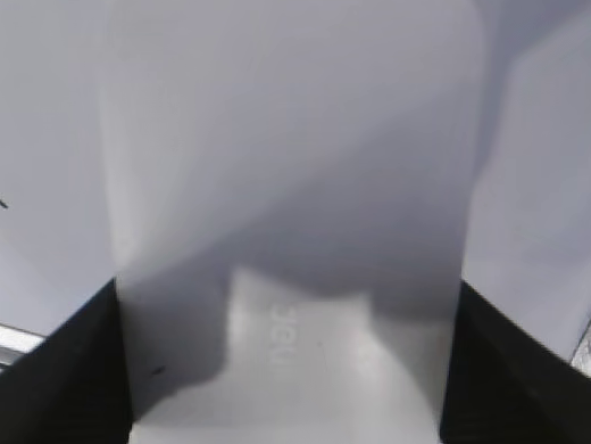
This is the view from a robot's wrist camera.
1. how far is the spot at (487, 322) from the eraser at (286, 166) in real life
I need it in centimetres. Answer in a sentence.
In the real scene, the eraser at (286, 166) and the spot at (487, 322) are separated by 4 centimetres, point to point.
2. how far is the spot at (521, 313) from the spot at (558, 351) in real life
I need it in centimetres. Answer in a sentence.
In the real scene, the spot at (558, 351) and the spot at (521, 313) are separated by 2 centimetres, point to point.
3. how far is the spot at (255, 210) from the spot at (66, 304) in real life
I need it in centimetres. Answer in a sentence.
In the real scene, the spot at (66, 304) and the spot at (255, 210) are separated by 15 centimetres, point to point.
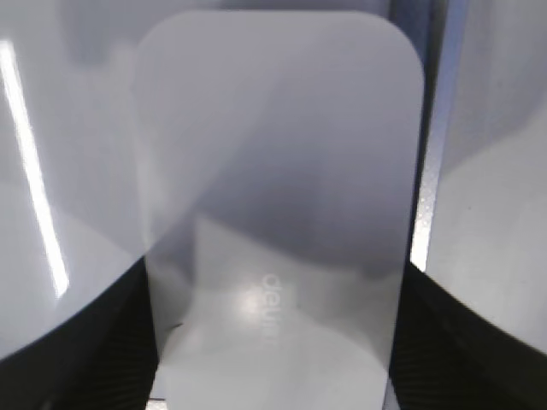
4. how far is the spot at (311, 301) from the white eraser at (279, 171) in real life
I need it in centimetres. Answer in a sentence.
In the real scene, the white eraser at (279, 171) and the spot at (311, 301) are separated by 4 centimetres, point to point.
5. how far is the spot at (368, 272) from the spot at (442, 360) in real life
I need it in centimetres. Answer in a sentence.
In the real scene, the spot at (442, 360) and the spot at (368, 272) are separated by 3 centimetres, point to point.
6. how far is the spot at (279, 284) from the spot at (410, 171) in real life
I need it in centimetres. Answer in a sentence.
In the real scene, the spot at (410, 171) and the spot at (279, 284) are separated by 4 centimetres, point to point.
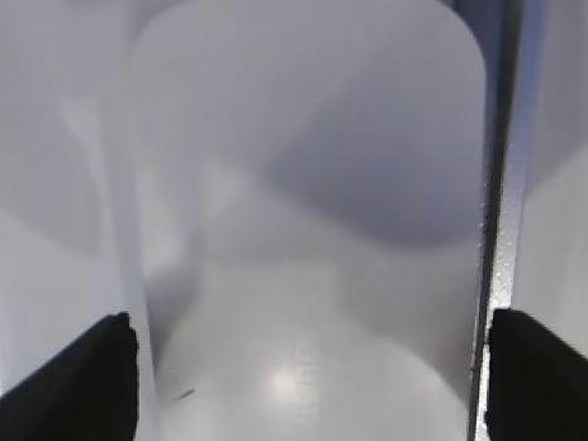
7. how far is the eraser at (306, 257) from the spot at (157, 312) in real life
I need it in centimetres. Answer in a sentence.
In the real scene, the spot at (157, 312) and the eraser at (306, 257) are separated by 3 centimetres, point to point.
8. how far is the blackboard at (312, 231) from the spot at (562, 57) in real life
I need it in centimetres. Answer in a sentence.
In the real scene, the spot at (562, 57) and the blackboard at (312, 231) are separated by 7 centimetres, point to point.
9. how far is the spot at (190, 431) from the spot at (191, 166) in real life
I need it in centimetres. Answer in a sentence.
In the real scene, the spot at (191, 166) and the spot at (190, 431) are separated by 6 centimetres, point to point.
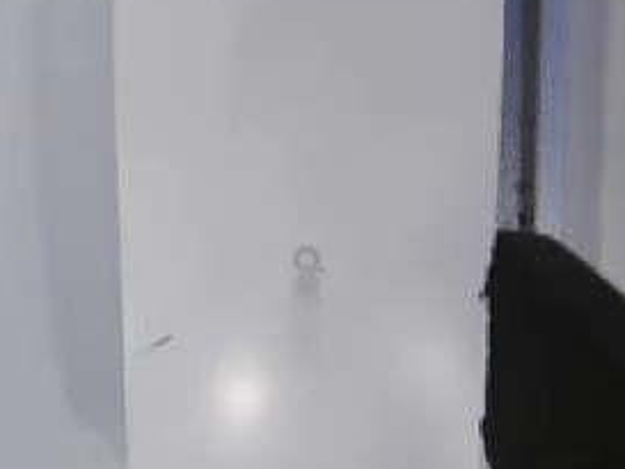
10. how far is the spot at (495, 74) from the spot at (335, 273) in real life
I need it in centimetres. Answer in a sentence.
In the real scene, the spot at (335, 273) and the spot at (495, 74) are separated by 4 centimetres, point to point.
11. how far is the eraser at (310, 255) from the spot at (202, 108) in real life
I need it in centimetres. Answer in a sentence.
In the real scene, the spot at (202, 108) and the eraser at (310, 255) are separated by 3 centimetres, point to point.
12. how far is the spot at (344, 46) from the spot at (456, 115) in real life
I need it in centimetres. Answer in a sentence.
In the real scene, the spot at (456, 115) and the spot at (344, 46) are separated by 2 centimetres, point to point.
